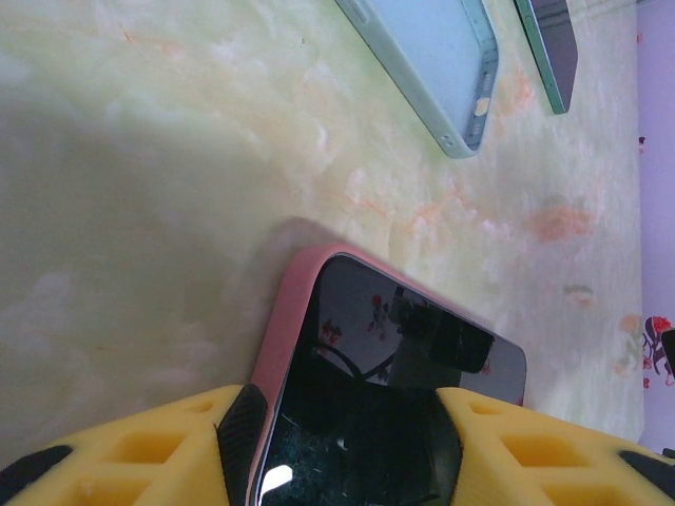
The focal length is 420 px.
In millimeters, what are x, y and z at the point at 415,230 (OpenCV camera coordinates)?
(30, -9, 162)

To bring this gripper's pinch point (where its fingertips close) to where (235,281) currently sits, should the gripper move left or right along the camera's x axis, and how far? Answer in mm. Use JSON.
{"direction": "left", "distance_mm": 26}

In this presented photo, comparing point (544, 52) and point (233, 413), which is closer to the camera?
point (233, 413)

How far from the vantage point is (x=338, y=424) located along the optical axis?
110mm

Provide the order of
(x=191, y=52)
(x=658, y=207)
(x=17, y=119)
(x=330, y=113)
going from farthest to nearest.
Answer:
(x=658, y=207) > (x=330, y=113) > (x=191, y=52) > (x=17, y=119)

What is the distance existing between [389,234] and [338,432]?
7.0cm

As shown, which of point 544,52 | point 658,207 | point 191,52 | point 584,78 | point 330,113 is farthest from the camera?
point 658,207

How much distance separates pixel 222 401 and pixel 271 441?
0.068 ft

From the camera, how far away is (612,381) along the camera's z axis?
0.451 meters

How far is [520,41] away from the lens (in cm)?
25.5

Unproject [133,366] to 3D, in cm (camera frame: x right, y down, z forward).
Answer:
(-4.2, 2.3, 8.4)

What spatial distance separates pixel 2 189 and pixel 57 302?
2.1 cm

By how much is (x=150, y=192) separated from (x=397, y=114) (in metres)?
0.100

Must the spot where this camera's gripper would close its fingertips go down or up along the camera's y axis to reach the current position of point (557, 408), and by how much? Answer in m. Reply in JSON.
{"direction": "down", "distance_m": 0.083}

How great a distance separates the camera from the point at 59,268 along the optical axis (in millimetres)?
75

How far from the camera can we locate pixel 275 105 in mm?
112

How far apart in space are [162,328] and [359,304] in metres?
0.051

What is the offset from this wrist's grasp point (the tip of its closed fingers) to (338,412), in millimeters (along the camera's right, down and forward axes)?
(-1, 13, 14)

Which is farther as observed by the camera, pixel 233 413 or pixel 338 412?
pixel 338 412

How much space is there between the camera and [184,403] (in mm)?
80

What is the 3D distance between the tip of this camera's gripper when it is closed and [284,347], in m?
0.016

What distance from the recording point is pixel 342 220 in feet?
0.430

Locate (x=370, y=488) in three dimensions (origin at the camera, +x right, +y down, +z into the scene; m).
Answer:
(0.010, 0.068, 0.118)

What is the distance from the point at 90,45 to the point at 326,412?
9.7 cm

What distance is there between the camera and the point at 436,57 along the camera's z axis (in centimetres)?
17.3

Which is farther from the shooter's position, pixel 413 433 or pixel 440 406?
pixel 413 433

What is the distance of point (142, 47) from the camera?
8.6cm
